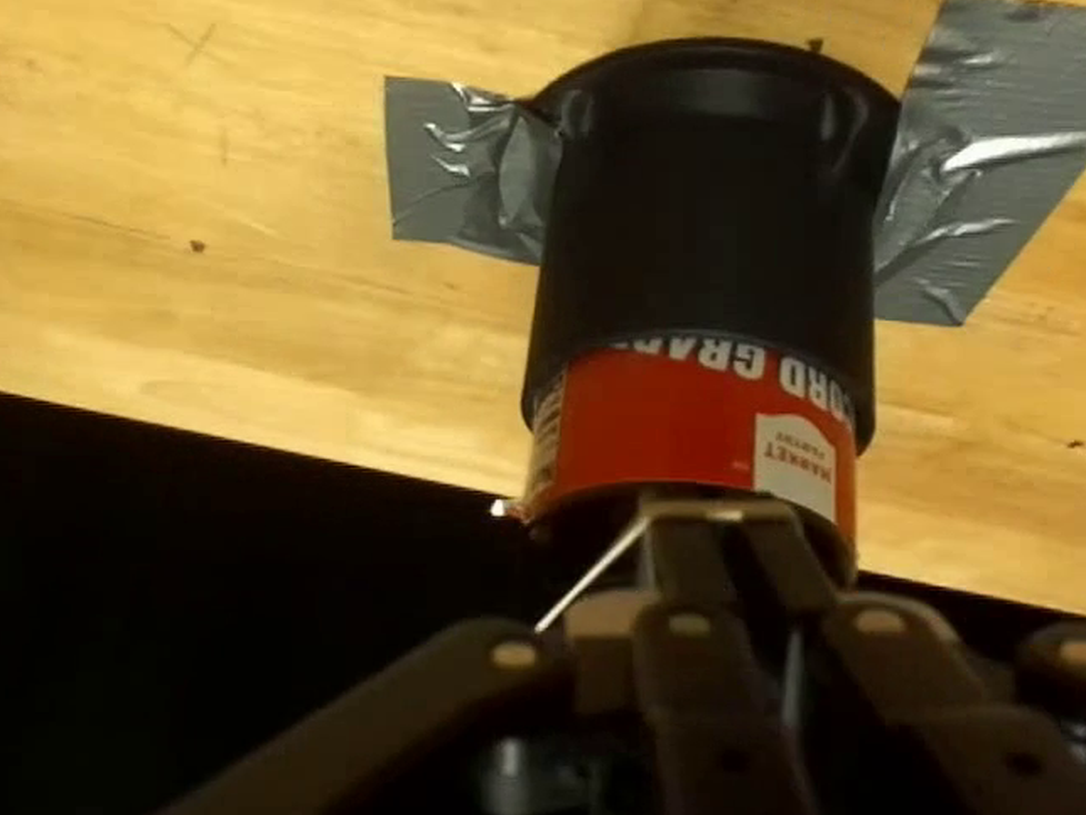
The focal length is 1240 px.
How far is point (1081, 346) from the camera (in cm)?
36.5
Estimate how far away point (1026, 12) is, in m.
0.252
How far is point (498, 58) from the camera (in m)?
0.287
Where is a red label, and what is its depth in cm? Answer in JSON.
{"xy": [702, 410], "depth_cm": 24.7}
